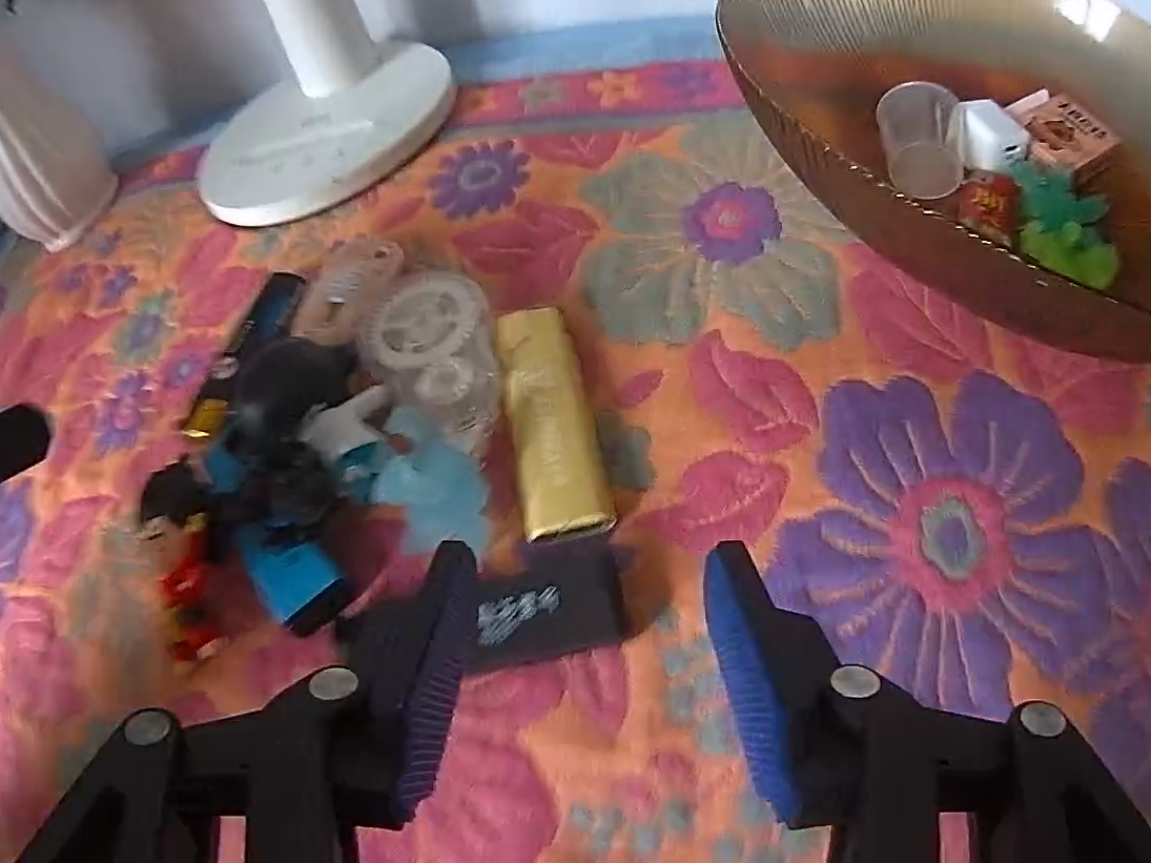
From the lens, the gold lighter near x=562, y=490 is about 18 centimeters away.
